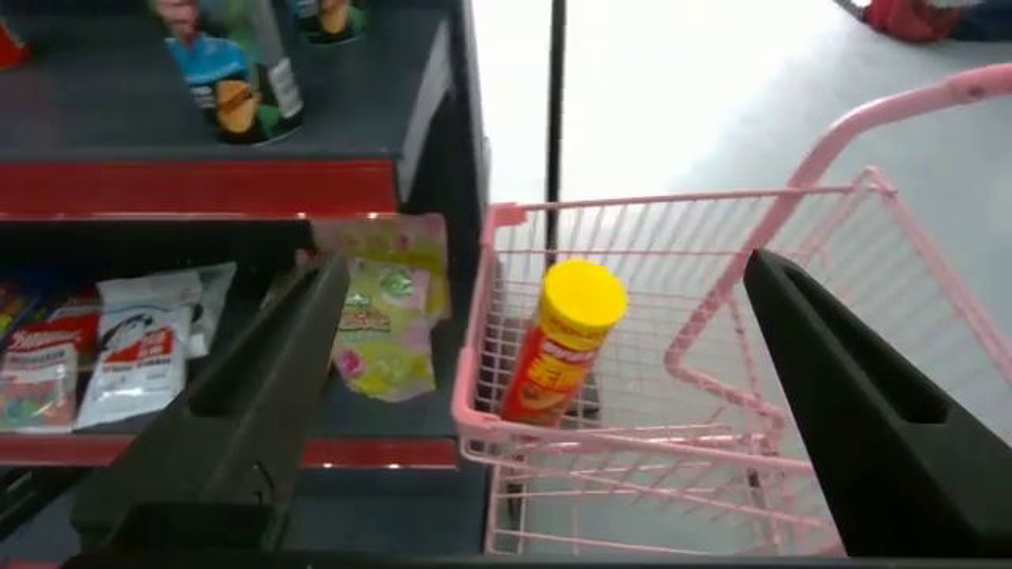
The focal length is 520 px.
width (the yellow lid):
6.7 centimetres
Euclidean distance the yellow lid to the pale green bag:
29.1 centimetres
